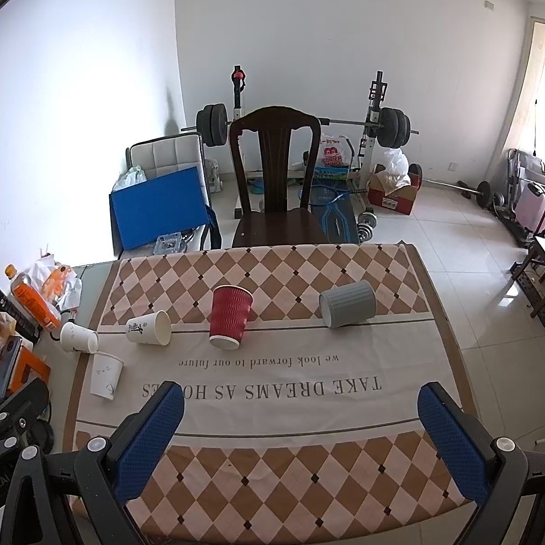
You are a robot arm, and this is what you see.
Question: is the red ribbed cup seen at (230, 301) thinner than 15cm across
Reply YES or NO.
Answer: YES.

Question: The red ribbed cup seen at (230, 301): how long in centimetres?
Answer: 12.7cm.

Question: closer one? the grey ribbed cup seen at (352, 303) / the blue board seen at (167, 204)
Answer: The grey ribbed cup.

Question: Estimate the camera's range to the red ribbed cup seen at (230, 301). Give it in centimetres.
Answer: 54.4cm.

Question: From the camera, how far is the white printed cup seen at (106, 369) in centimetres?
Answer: 45.7cm.

